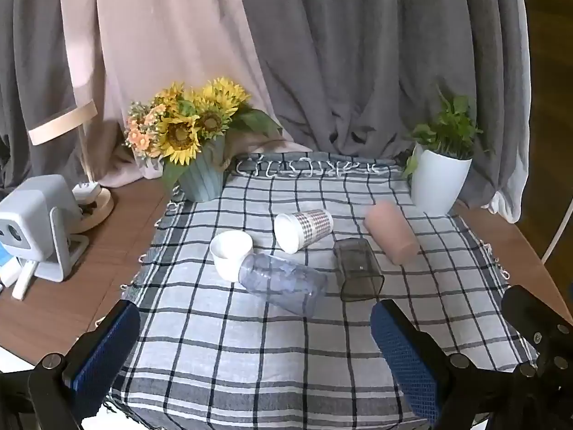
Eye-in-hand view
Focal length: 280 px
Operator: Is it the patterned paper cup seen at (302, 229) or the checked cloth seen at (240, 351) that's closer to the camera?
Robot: The checked cloth, by the look of it.
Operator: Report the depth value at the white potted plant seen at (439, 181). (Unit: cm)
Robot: The depth is 50.3 cm.
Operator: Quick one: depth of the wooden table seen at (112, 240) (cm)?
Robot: Looks like 57.2 cm.
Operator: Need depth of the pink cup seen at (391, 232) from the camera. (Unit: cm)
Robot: I'd say 45.0 cm.
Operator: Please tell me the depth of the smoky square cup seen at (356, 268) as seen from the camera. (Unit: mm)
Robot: That's 404 mm.
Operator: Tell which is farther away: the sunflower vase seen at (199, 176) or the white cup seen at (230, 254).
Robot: I'd go with the sunflower vase.
